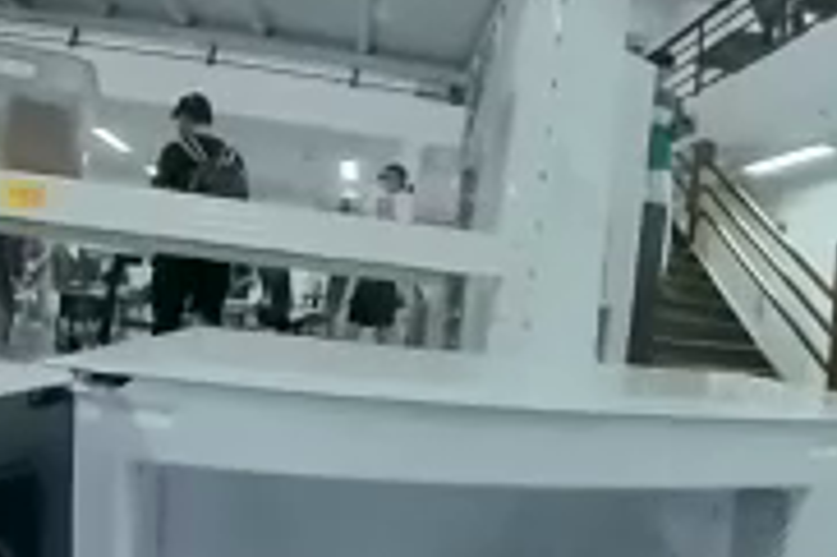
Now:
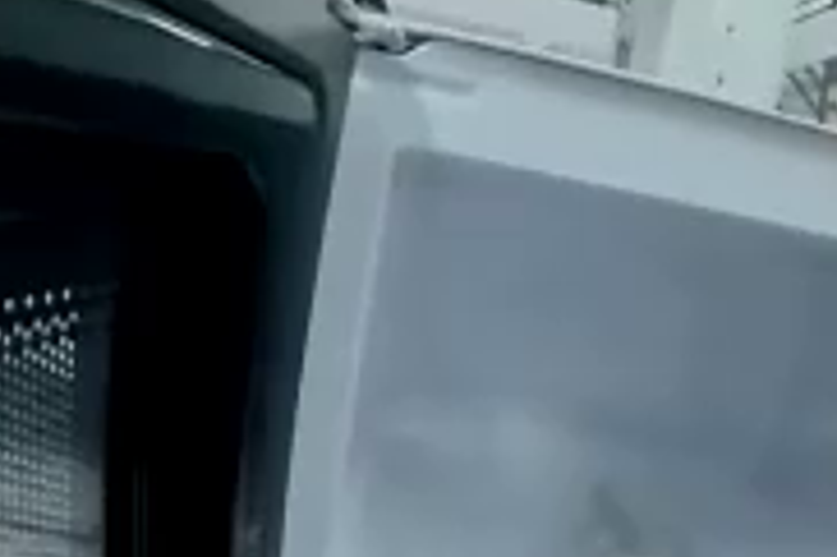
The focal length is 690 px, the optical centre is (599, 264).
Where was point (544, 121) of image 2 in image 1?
[239, 430]
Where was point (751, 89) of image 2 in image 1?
[569, 230]
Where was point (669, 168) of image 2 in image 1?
[343, 453]
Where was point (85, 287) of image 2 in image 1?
out of view
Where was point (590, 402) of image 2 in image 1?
out of view
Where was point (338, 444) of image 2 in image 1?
out of view
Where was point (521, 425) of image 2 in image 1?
out of view
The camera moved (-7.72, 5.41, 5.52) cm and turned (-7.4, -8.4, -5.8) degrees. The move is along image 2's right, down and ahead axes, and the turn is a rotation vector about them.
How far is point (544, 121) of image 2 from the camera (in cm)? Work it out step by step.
Match in image 1: (239, 430)
Lens distortion: too large to triangulate
Depth ≈ 18.1 cm
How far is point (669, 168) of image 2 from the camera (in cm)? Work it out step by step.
Match in image 1: (343, 453)
Lens distortion: too large to triangulate
Depth ≈ 18.9 cm
